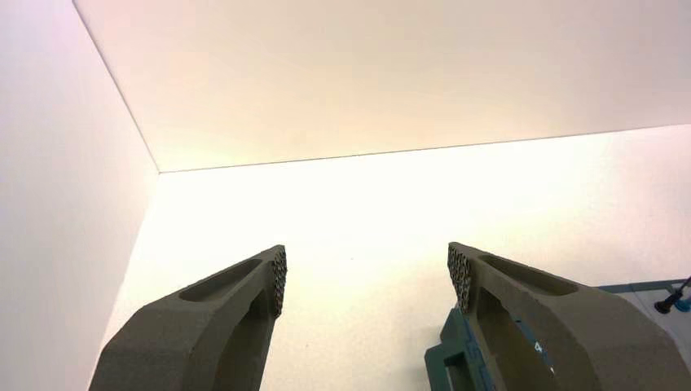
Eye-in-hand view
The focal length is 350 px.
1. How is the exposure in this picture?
Very bright, with overexposed pale surfaces.
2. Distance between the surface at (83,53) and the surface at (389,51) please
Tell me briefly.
It's about 41.8 cm.
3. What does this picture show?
Two dark gripper fingers reach in over bright, pale surfaces, with a dark green object partly hidden behind the right finger and a small dark item at the right edge.
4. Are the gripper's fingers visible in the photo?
Yes, both are visible.
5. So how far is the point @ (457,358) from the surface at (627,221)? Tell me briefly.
Estimated: 41.3 cm.
